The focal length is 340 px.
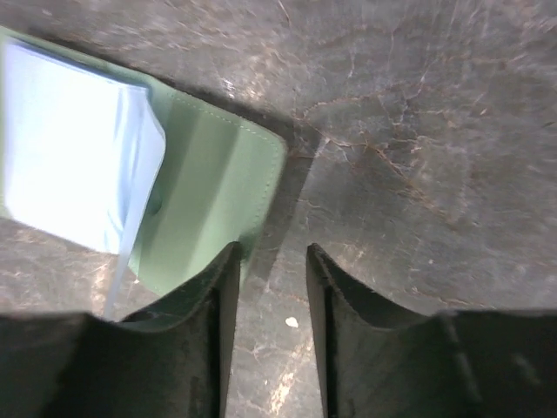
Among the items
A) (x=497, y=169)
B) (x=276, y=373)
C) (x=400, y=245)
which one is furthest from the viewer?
(x=276, y=373)

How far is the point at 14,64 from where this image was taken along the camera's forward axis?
6.03 inches

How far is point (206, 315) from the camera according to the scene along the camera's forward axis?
0.08 m

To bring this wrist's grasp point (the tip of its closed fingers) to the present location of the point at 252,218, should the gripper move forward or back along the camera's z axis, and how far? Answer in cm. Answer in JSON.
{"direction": "forward", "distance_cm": 1.9}

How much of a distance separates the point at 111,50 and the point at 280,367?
0.19 m

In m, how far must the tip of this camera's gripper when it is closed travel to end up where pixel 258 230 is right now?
0.02

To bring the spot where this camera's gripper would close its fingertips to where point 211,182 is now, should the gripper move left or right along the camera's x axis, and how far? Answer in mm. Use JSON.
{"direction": "left", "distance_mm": 30}

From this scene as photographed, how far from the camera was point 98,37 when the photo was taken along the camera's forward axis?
0.16 metres

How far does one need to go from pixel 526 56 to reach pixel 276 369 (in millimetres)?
194

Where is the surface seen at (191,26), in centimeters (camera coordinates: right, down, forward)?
(-3.7, -8.0, 14.7)

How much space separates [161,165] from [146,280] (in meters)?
0.07

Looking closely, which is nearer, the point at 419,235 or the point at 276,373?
the point at 419,235

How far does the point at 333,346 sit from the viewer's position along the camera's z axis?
8.4 cm

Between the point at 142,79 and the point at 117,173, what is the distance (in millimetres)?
46

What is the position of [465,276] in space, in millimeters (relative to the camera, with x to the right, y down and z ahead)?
(85, 30, 153)

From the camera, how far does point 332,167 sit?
5.99 inches

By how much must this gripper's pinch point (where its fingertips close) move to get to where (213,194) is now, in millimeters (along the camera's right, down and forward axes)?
(-29, -25, 20)

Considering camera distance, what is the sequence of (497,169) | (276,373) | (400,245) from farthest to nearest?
(276,373), (400,245), (497,169)

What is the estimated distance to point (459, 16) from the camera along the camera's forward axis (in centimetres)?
12.1

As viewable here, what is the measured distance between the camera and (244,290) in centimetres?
19.0

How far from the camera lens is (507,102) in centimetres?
12.6

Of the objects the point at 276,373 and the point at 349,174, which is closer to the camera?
the point at 349,174

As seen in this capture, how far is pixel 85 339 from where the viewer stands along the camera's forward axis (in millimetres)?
35

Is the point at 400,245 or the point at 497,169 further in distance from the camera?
the point at 400,245

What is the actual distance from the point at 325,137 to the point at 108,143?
0.10 meters

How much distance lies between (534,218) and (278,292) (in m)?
0.12

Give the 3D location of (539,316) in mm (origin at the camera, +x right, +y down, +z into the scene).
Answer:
(27, 11, 34)
